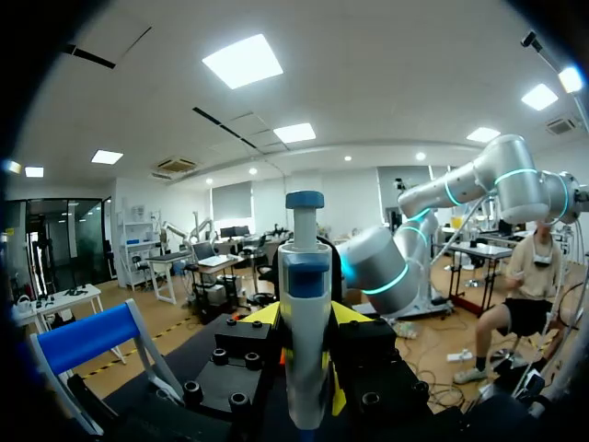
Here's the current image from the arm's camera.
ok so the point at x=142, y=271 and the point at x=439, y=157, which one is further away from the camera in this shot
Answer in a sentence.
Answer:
Between the point at x=142, y=271 and the point at x=439, y=157, the more distant from the lens is the point at x=439, y=157.
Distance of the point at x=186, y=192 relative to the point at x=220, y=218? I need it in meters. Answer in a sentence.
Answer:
The point at x=220, y=218 and the point at x=186, y=192 are 1.45 m apart.
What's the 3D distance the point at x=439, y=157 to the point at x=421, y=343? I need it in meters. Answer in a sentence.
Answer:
The point at x=439, y=157 and the point at x=421, y=343 are 4.31 m apart.
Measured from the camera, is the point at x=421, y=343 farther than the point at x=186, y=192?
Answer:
nope
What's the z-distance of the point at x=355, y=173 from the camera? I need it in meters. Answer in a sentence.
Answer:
The point at x=355, y=173 is at a depth of 5.08 m.
